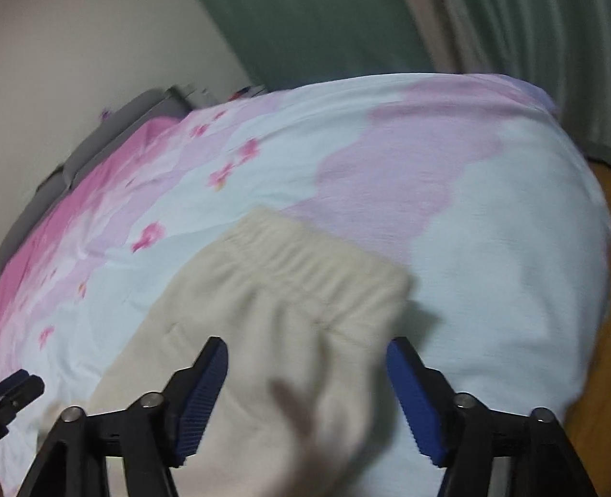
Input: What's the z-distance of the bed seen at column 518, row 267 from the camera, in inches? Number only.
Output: 6.3
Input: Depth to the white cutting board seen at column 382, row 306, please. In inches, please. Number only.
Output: Not visible
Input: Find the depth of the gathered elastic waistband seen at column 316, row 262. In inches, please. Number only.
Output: 7.0
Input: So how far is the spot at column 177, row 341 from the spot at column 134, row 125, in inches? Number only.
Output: 76.3
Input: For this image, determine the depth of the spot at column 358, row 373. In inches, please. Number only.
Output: 5.4
